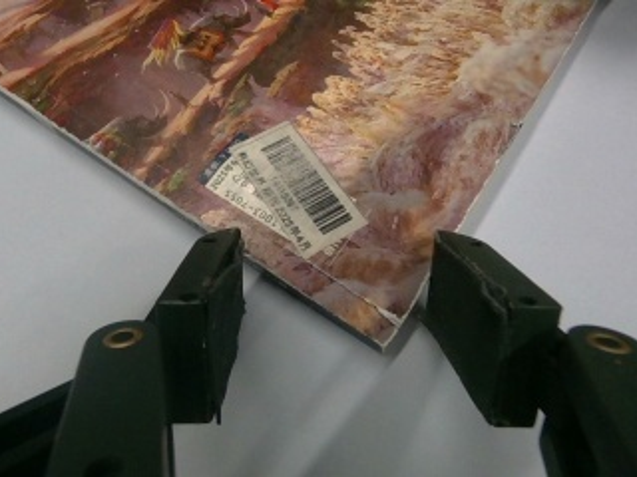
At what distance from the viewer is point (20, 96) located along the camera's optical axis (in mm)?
129

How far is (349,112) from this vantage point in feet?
0.433

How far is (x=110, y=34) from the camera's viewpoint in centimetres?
14.3

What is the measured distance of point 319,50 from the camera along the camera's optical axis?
14.4cm

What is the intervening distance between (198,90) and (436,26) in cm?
8.5

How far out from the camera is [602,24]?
0.168 m

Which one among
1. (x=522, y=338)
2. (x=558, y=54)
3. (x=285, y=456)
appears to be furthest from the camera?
(x=558, y=54)

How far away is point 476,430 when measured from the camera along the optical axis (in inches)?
3.87

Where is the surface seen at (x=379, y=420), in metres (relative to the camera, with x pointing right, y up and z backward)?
(0.014, -0.041, -0.098)

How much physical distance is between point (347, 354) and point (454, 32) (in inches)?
4.57

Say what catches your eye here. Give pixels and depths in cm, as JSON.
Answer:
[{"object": "white barcode sticker", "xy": [301, 189], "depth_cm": 11.8}]

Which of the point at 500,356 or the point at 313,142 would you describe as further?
the point at 313,142

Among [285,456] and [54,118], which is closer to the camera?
[285,456]

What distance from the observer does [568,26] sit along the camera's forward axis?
0.519ft

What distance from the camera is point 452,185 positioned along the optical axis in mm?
122

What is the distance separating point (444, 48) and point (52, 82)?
0.128m

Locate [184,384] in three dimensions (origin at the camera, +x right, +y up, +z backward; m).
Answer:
(-0.022, -0.024, -0.070)

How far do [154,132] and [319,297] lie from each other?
2.73 inches
